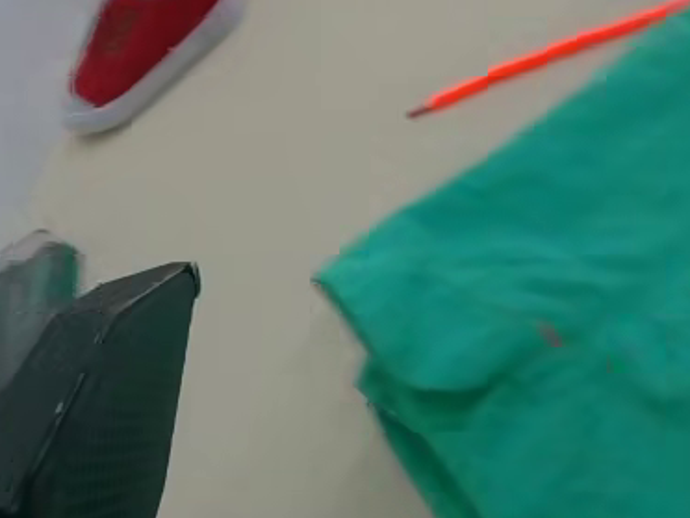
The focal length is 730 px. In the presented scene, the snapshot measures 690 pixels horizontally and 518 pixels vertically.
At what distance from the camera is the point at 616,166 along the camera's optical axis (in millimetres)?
247

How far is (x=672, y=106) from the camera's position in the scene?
0.25m

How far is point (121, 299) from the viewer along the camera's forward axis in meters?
0.08

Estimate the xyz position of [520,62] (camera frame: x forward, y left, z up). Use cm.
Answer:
(32.7, -8.0, 9.0)

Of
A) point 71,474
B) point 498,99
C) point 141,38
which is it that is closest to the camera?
point 71,474

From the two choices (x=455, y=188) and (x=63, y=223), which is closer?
(x=455, y=188)

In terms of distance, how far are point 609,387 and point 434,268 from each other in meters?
0.07

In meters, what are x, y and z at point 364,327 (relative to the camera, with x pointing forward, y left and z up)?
(0.240, -0.006, -0.022)

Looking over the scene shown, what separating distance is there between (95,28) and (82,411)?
58.4cm

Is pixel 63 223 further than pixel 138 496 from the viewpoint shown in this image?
Yes

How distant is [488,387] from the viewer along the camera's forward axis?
21.8 cm

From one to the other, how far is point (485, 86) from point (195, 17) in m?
0.30

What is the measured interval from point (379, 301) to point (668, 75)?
0.431 feet

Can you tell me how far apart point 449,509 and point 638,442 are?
0.06 m

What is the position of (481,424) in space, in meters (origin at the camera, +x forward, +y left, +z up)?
(0.217, -0.040, -0.049)

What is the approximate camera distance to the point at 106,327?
7.3 centimetres

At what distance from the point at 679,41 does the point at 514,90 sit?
0.263ft

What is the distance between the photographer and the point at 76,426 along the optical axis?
0.07 m

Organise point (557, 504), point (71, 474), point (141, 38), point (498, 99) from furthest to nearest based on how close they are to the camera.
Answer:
point (141, 38)
point (498, 99)
point (557, 504)
point (71, 474)

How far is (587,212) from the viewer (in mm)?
242

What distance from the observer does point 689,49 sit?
25.1cm

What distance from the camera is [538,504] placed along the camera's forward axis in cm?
19.8

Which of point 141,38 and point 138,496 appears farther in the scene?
point 141,38
